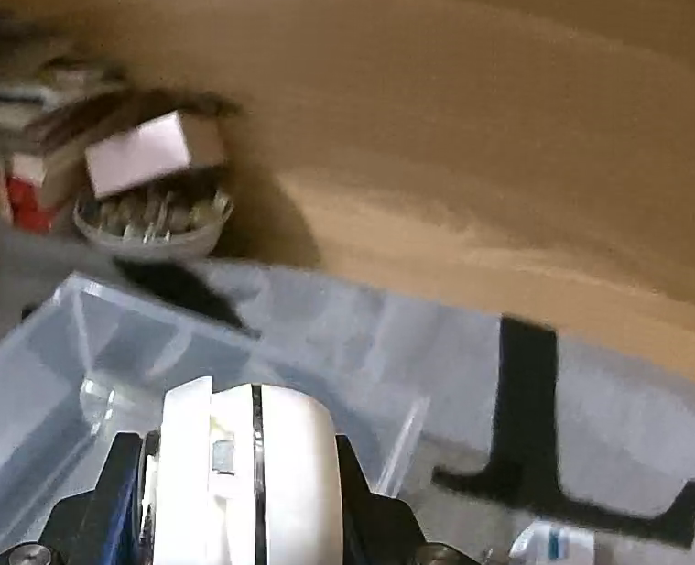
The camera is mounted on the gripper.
The camera sees the point at (339, 248) at a depth of 42.4 centimeters.
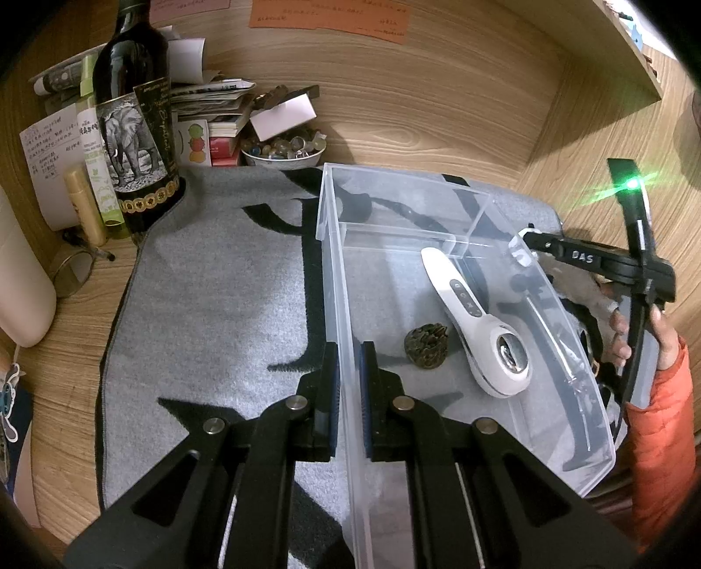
The camera sees the point at (373, 228) at a depth of 24.3 centimeters.
